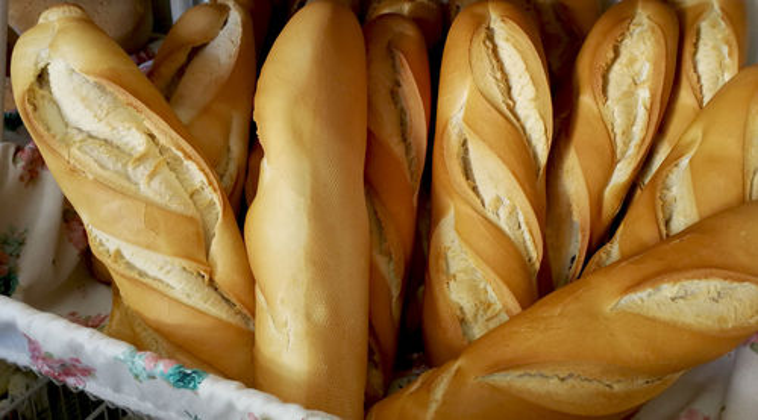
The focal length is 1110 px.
More than 43 centimetres between the camera and the baguette at pixel (391, 176)? Format: JSON
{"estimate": true}

Tell me the distance from the viewpoint to the surface at (220, 276). In centimetres, please. Format: JSON
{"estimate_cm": 67.9}

Need depth of the surface at (496, 58) from the camera. In centimetres, please. Format: JSON
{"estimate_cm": 73.3}

